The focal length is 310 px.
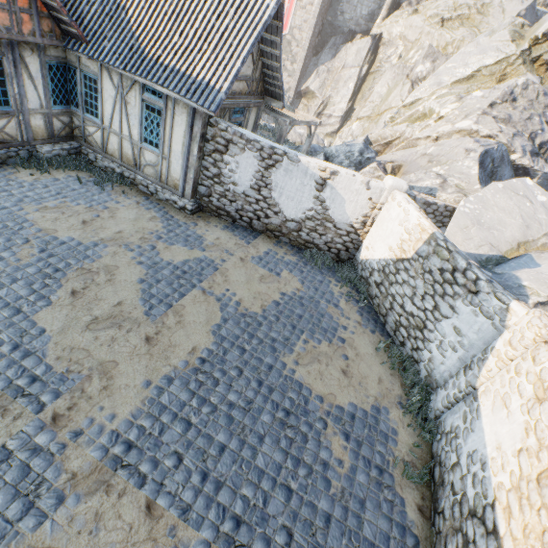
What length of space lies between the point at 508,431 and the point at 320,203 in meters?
7.54

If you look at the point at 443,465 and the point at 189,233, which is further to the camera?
the point at 189,233

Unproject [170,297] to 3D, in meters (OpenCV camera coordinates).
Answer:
(-2.49, 0.59, 7.42)

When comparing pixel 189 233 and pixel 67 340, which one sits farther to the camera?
pixel 189 233

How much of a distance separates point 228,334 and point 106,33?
9.33 m

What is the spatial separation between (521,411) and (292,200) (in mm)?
7898

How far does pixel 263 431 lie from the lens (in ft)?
18.3

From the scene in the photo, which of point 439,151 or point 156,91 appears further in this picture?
point 439,151

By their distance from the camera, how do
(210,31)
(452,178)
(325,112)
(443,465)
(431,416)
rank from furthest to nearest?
(325,112) → (452,178) → (210,31) → (431,416) → (443,465)

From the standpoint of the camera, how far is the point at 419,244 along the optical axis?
8.28 metres

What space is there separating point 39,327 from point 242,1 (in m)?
9.67

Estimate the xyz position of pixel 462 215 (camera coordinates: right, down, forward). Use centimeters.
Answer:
(581, -177, 951)

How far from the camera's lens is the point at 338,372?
719cm

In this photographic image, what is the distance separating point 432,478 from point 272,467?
10.6ft

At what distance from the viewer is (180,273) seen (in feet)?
26.9

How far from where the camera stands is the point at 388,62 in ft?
107

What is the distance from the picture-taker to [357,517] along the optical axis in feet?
16.1

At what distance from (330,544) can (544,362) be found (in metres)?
4.35

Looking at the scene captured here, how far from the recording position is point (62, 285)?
6.74m

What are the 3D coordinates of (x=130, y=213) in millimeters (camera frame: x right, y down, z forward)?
(-4444, -1836, 9597)

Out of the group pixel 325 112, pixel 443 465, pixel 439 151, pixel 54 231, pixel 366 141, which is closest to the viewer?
pixel 443 465

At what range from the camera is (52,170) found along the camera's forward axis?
10.1 meters

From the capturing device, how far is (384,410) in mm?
6742
